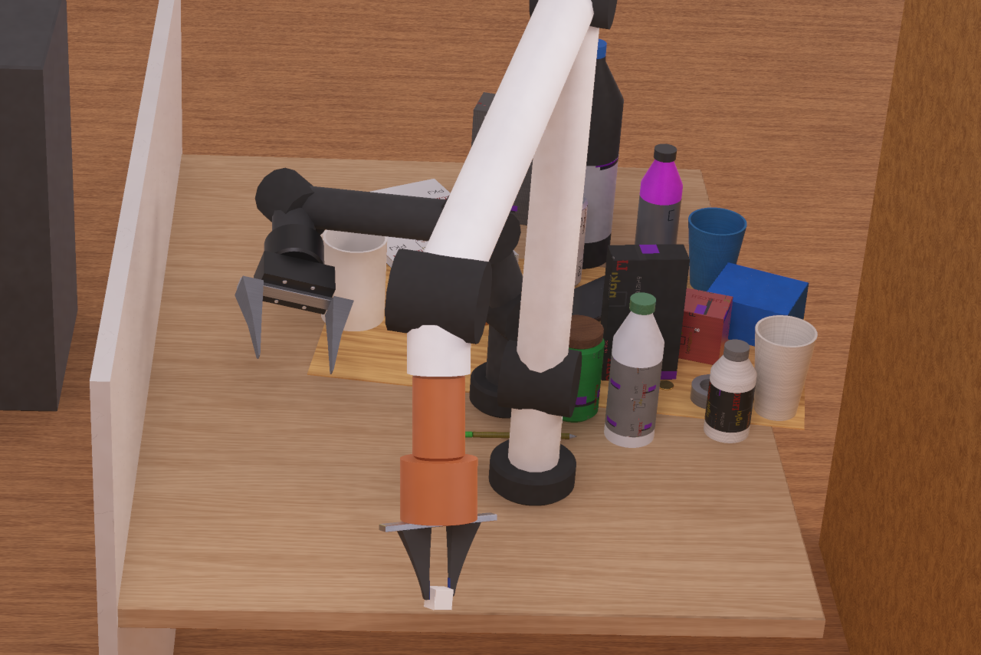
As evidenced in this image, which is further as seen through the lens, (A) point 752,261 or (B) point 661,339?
(A) point 752,261

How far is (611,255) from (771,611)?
52.1cm

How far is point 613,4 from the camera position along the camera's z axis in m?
2.441

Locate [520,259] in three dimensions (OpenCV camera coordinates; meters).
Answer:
(0.041, -0.092, 3.176)

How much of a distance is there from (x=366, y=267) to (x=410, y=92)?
90.84 inches

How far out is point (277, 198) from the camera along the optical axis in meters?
2.819

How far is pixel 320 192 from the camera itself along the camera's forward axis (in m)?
2.806

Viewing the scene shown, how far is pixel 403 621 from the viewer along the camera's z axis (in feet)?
8.226

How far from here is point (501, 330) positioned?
277.2 cm

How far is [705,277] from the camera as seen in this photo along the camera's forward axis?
10.207ft

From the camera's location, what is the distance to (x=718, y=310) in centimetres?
294.9

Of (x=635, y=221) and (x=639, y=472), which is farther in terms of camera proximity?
(x=635, y=221)

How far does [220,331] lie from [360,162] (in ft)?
1.689

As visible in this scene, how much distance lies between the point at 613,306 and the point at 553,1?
582 mm

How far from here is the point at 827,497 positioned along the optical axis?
376.3 centimetres

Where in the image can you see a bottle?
(634, 376)

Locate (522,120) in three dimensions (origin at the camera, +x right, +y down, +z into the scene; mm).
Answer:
(31, -198, 2257)

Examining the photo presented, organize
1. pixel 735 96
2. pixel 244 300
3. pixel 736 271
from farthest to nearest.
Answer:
1. pixel 735 96
2. pixel 736 271
3. pixel 244 300
